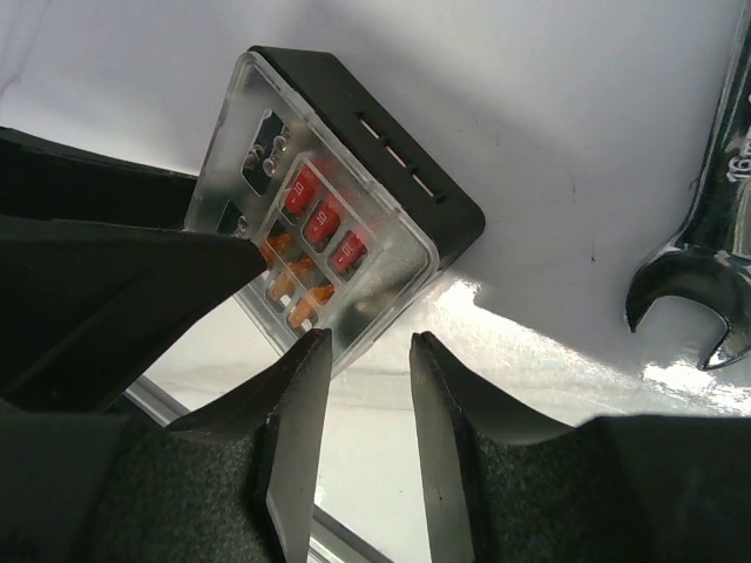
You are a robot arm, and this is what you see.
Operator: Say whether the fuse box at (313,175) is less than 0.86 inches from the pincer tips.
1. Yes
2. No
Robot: 2
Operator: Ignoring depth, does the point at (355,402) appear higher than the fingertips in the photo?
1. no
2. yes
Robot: 1
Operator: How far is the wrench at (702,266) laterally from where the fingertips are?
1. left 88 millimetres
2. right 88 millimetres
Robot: 2
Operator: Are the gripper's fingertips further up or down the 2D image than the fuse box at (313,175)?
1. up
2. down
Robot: 2
